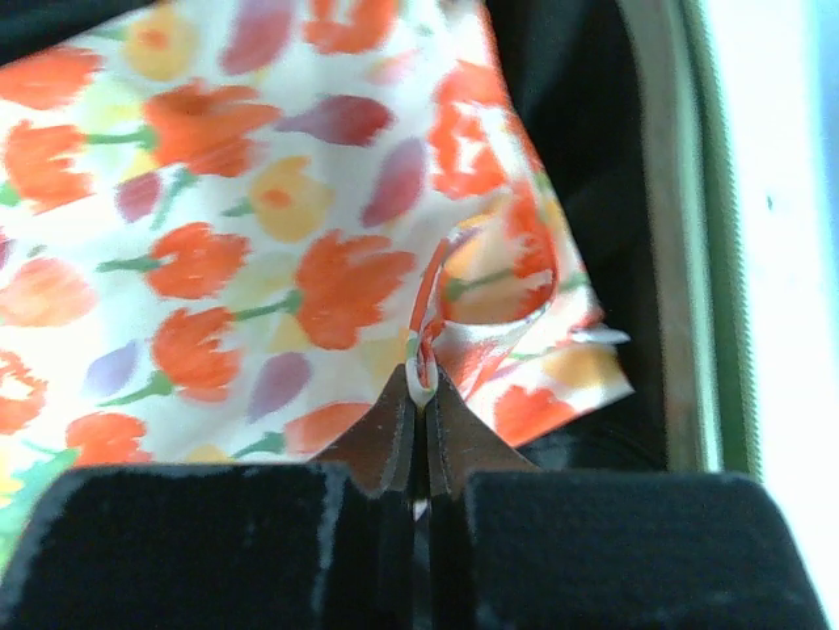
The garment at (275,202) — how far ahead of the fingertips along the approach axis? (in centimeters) 6.7 centimeters
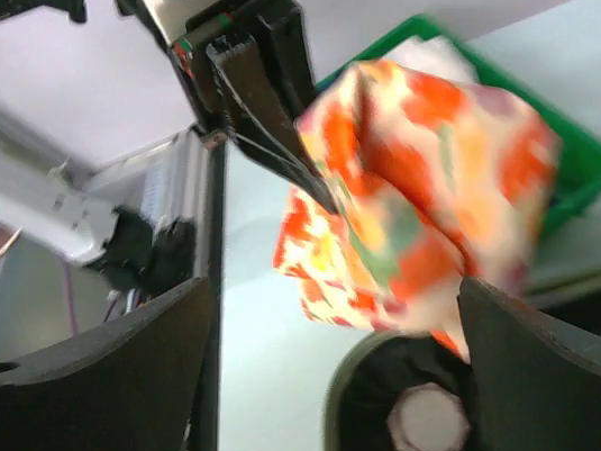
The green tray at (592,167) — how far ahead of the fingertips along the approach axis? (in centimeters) 25.5 centimeters
